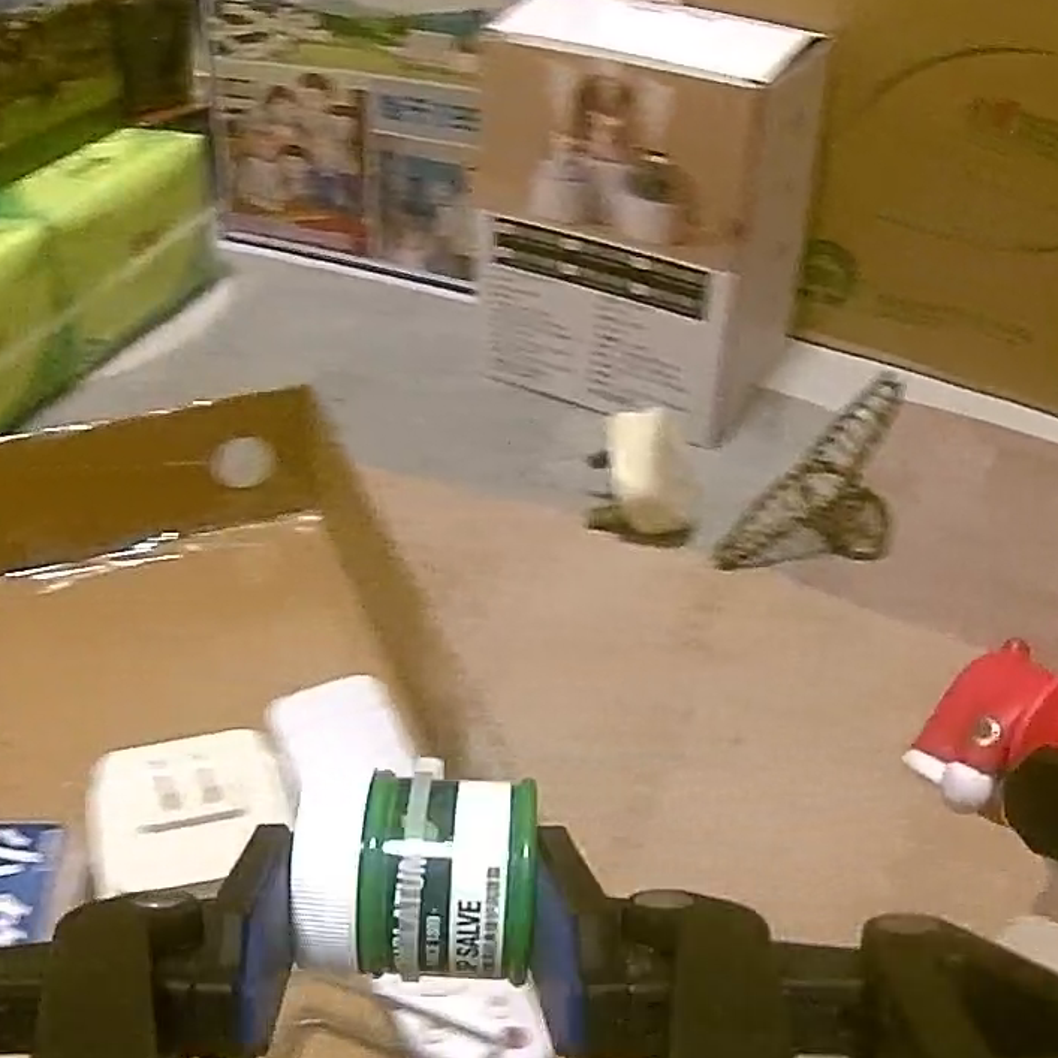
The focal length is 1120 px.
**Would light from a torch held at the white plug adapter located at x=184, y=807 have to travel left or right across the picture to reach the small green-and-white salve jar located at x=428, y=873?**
right

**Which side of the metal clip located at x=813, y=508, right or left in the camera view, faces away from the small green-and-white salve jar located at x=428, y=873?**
right

